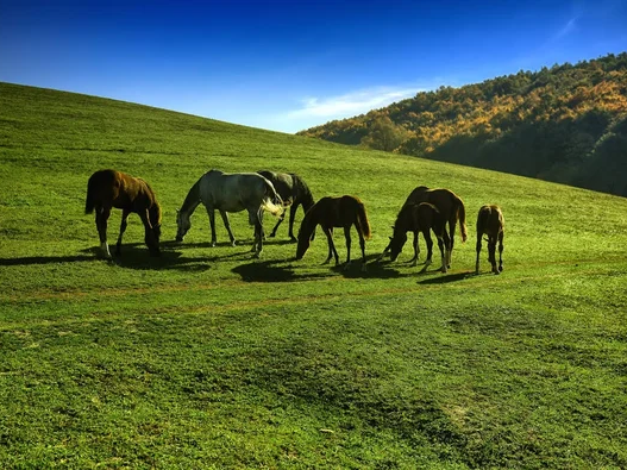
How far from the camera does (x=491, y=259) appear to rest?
47.5 feet

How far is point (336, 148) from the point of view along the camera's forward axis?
4660cm

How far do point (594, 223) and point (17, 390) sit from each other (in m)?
27.6

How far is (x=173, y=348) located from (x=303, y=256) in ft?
27.3

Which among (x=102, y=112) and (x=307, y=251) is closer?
(x=307, y=251)

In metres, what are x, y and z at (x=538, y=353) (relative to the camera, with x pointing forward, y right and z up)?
(8.14, 4.01, -2.12)

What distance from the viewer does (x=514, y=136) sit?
76291 millimetres

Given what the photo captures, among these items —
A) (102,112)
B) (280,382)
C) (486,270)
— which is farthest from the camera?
(102,112)

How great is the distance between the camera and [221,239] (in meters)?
17.7

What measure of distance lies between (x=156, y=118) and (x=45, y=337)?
3906 cm

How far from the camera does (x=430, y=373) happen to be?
7357 millimetres

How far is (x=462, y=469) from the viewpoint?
541 centimetres

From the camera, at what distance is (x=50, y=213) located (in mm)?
18333

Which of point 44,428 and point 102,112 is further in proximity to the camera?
point 102,112

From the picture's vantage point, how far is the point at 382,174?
3458 cm

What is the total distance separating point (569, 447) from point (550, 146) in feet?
240

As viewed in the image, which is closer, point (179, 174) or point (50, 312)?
point (50, 312)

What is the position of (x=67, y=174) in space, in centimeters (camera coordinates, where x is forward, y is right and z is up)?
(2446, -1269, 313)

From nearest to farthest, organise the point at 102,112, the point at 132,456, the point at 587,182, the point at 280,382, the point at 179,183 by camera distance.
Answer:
the point at 132,456 < the point at 280,382 < the point at 179,183 < the point at 102,112 < the point at 587,182

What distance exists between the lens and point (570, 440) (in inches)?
229

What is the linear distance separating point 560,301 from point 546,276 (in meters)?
3.12

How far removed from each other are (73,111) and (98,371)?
3840 cm

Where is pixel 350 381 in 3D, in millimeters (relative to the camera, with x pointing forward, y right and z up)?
(7058, 565, -2230)
